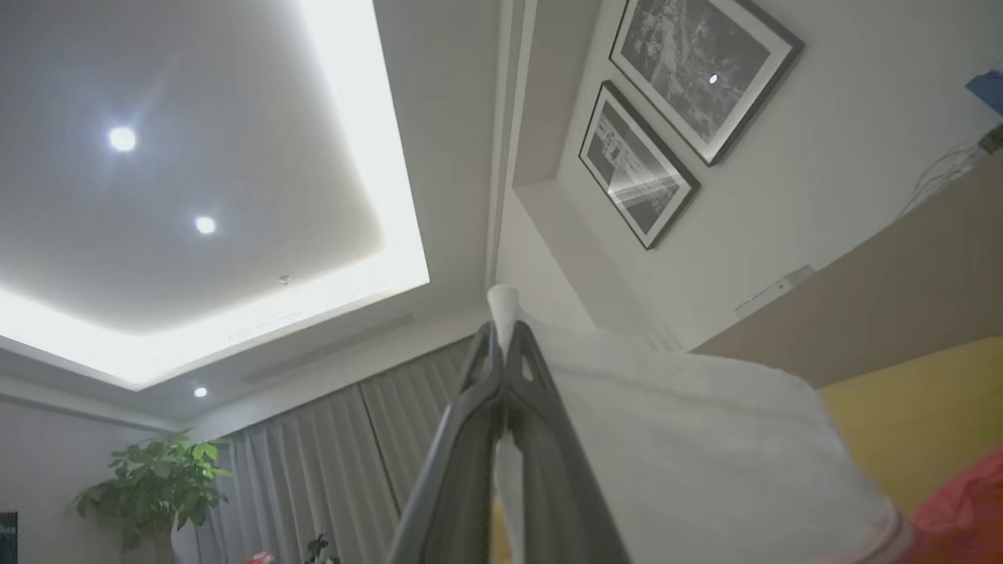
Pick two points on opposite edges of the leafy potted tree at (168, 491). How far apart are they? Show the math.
Actual span ~ 71.8 cm
Opposite edges: (118, 451), (205, 520)
Span in pixels = sqrt((205 - 118)**2 + (520 - 451)**2) = 111 px
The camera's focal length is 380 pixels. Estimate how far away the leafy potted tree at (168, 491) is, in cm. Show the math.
Depth = focal length * actual span / span in pixels = 380 * 71.8 / 111 = 245.8 cm
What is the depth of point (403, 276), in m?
3.112
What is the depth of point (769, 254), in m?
1.195
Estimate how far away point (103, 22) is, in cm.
116.8
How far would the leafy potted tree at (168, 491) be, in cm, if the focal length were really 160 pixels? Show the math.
Depth = focal length * actual span / span in pixels = 160 * 71.8 / 111 = 103.5 cm
